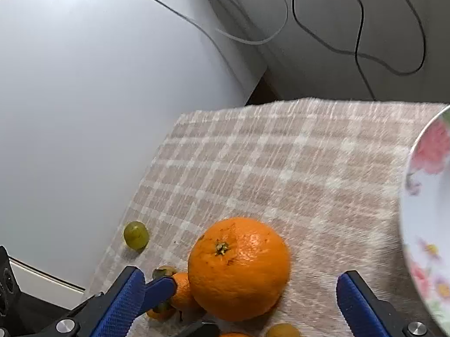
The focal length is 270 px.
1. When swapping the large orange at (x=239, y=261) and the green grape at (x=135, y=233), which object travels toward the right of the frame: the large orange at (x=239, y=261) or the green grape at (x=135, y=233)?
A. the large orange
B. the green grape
B. the green grape
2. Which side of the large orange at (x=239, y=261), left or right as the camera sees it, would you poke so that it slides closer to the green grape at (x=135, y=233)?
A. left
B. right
B. right
